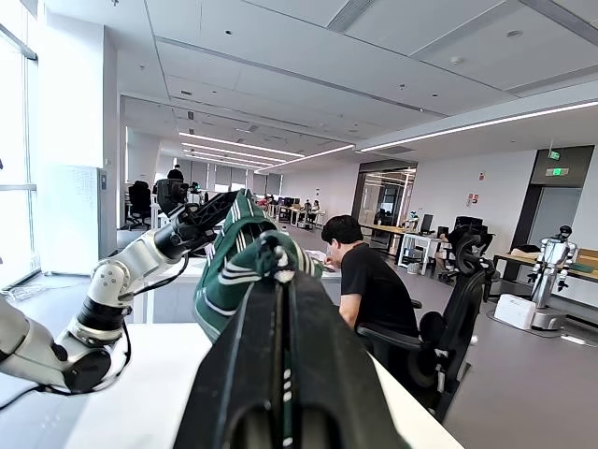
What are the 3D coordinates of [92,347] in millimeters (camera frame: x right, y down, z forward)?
(-280, 142, 388)

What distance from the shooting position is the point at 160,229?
1.317ft

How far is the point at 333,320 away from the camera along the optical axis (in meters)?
0.070

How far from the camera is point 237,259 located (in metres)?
0.112

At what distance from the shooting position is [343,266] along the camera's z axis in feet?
3.739

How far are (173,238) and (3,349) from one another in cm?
21.0

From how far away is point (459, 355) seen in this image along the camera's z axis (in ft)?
3.366

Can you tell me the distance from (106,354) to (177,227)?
0.212 metres

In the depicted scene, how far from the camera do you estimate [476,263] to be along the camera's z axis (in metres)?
1.003

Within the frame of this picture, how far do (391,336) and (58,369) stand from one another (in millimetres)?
873

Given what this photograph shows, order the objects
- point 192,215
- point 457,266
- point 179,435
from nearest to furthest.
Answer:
point 179,435
point 192,215
point 457,266

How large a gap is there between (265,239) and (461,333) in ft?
3.741

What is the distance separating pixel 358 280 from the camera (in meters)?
1.071

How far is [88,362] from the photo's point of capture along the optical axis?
0.382 meters

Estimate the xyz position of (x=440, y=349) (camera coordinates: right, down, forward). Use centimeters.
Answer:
(52.5, 38.7, 104.3)

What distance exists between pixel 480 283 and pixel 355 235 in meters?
0.490

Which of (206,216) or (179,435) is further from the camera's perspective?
(206,216)

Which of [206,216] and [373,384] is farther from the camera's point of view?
[206,216]

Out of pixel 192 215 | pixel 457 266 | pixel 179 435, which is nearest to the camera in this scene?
pixel 179 435

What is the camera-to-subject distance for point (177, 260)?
416 millimetres

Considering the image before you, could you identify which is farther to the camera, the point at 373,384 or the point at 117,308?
the point at 117,308

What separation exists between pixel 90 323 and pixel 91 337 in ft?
0.062

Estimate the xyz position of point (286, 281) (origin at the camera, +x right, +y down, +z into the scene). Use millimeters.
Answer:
(-3, 11, 85)
